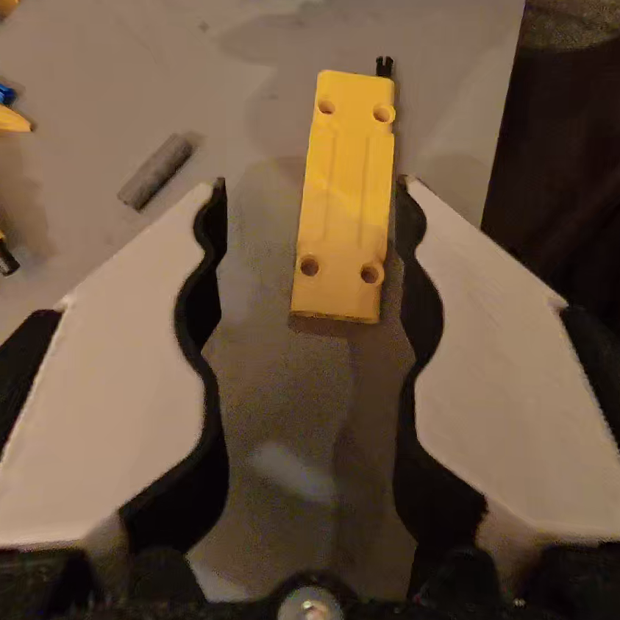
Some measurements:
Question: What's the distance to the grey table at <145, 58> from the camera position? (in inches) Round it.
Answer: Depth: 7 inches.

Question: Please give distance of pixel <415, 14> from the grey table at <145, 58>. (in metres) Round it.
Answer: Just about 0.09 metres.

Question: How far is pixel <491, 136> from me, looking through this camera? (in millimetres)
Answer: Somewhere near 175 millimetres.

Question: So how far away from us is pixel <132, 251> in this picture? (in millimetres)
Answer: It's roughly 106 millimetres from the lens.

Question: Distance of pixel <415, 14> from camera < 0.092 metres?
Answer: no

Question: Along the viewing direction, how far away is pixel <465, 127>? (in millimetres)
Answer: Around 176 millimetres.

